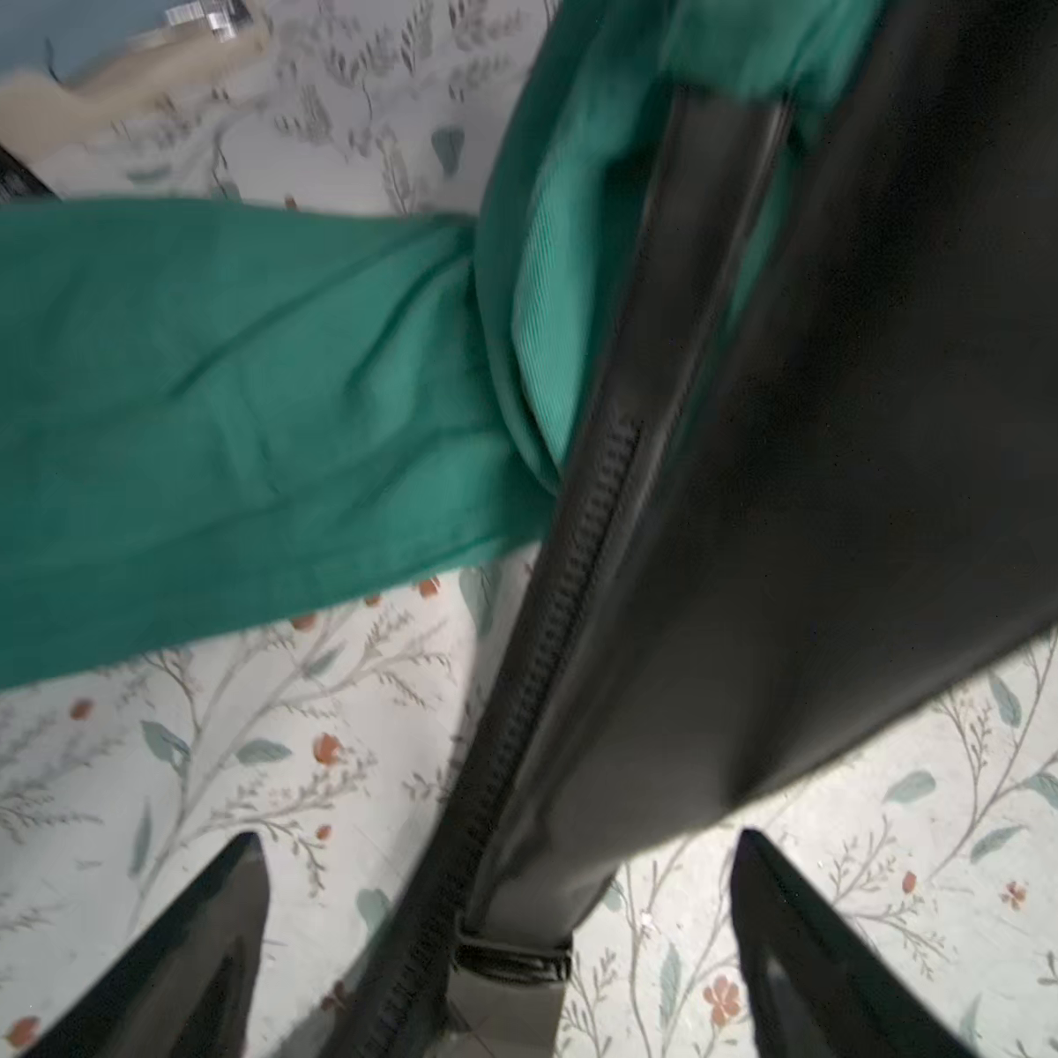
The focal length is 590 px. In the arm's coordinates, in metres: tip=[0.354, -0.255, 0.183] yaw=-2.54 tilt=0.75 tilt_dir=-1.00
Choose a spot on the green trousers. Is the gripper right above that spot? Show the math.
Green trousers: pixel (58, 412)
Where the gripper would land: (482, 768)
Error right in the image ≈ -0.186 m
Error up in the image ≈ 0.141 m
Image right, in the arm's axes = (cos(yaw), sin(yaw)) = (cos(-2.54), sin(-2.54)) = (-0.824, -0.566)
Image up, in the arm's axes = (-sin(yaw), cos(yaw)) = (0.566, -0.824)
Move = error right · image right + error up · image up = -0.186 · (-0.824, -0.566) + 0.141 · (0.566, -0.824) = (0.233, -0.011) m
Target = tip + move = (0.354, -0.255) + (0.233, -0.011) = (0.587, -0.266) m
Length of the move = √(0.233² + (-0.011)²) = 0.233 m
Lined up (within 0.02 m)? 0.233 ≥ 0.02, so no
